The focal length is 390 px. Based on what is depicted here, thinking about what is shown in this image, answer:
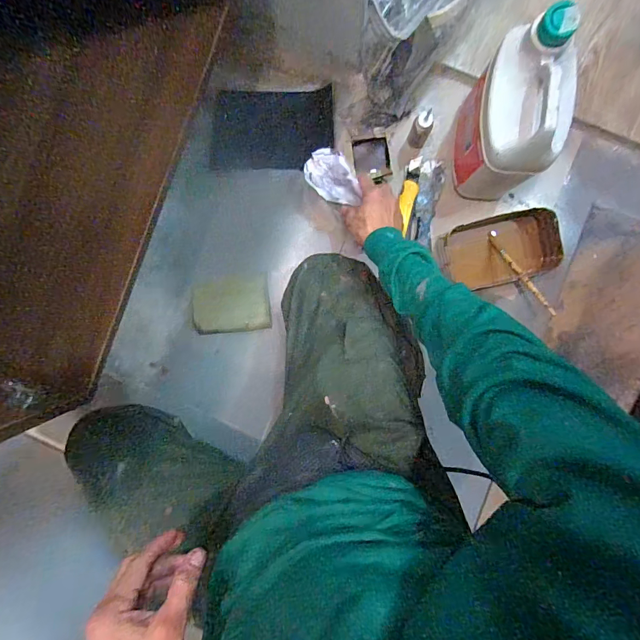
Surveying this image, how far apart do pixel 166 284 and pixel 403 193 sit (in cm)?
44.6

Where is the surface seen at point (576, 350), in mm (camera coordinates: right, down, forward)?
(435, 52, 658)

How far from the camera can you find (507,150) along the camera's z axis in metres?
0.485

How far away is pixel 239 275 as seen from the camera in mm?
699

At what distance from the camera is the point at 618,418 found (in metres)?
0.262

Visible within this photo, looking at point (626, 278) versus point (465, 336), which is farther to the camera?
point (626, 278)

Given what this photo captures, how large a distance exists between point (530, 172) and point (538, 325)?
10.53 inches

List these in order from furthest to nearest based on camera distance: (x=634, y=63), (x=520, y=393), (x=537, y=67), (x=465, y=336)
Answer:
(x=634, y=63)
(x=537, y=67)
(x=465, y=336)
(x=520, y=393)

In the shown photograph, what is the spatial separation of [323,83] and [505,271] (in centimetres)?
44.0

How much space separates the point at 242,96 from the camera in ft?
2.160

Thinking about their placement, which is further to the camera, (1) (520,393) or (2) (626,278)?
(2) (626,278)

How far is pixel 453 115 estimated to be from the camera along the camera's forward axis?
2.137ft

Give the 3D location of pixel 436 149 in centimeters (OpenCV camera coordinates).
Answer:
(19.8, -29.0, 66.1)

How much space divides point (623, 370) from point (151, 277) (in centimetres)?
82.5

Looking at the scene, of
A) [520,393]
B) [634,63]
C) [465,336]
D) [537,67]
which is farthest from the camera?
[634,63]

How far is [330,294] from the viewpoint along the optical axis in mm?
545

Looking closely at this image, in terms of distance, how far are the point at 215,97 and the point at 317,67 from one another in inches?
6.99

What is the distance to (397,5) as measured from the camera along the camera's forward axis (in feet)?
1.501

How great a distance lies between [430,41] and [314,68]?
0.187m

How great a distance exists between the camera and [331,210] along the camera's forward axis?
68.2 centimetres

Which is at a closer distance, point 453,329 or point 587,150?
point 453,329

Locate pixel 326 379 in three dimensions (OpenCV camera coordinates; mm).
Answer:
(9, 75, 486)

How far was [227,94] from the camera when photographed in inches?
25.88
